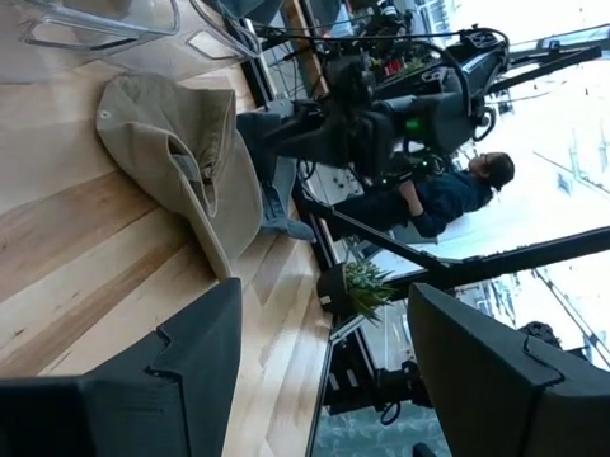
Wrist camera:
Is the gripper going to be short of the tan hat even after moving 20 cm in the direction it points?
Options: No | Yes
=> Yes
Looking at the image, does the tan hat sit to the right of the end effector?
Options: No | Yes
=> No
